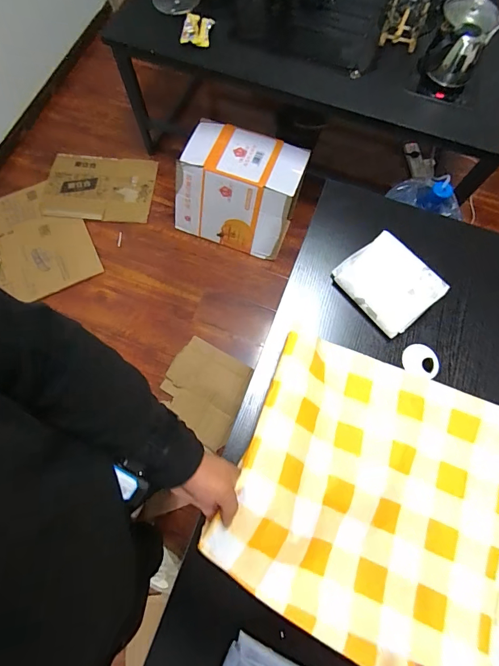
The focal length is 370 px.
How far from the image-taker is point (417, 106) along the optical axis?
99.0cm

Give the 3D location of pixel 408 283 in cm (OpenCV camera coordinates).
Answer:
(25.2, -8.1, 57.7)

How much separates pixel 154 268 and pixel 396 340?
99.3cm

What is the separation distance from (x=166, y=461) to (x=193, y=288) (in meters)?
0.953

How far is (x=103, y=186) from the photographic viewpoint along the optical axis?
1.416 metres

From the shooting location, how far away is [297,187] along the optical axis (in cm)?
117.1

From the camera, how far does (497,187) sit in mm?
1495

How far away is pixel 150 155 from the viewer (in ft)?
4.706

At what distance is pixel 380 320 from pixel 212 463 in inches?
13.40

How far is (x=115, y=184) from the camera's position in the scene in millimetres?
1417

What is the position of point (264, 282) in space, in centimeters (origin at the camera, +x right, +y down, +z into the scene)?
(5.6, -19.6, 135.7)

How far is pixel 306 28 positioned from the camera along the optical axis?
3.318 feet

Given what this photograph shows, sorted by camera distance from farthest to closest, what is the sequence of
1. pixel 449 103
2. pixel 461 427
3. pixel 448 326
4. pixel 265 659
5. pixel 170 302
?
pixel 170 302
pixel 449 103
pixel 448 326
pixel 461 427
pixel 265 659

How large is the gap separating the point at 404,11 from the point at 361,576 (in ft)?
4.422

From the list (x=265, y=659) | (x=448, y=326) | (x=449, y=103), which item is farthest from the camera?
(x=449, y=103)

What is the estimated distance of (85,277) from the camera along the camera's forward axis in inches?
54.36

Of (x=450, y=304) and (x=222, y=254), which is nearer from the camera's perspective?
(x=450, y=304)

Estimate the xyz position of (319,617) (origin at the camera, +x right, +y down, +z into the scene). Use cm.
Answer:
(8.5, 33.9, 49.2)

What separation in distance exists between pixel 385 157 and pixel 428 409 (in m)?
1.270

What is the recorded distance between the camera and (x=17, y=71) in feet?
3.308

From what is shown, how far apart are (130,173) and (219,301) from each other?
66.1cm

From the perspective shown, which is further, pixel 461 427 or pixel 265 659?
pixel 461 427
